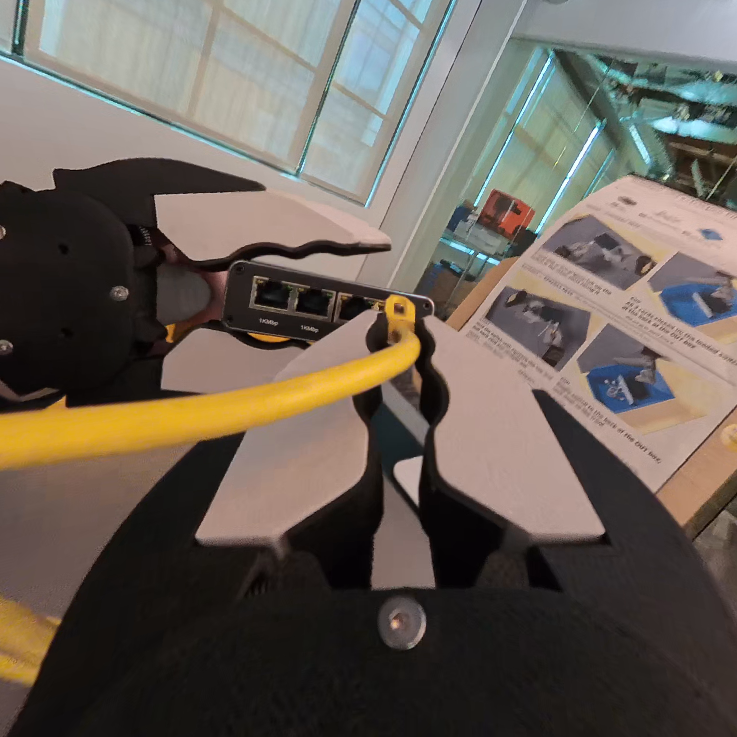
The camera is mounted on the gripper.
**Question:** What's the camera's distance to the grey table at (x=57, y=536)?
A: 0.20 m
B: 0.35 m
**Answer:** B

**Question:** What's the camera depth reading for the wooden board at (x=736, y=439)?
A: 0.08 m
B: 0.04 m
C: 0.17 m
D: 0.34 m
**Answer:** D

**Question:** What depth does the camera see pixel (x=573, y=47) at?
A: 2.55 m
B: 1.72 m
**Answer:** A

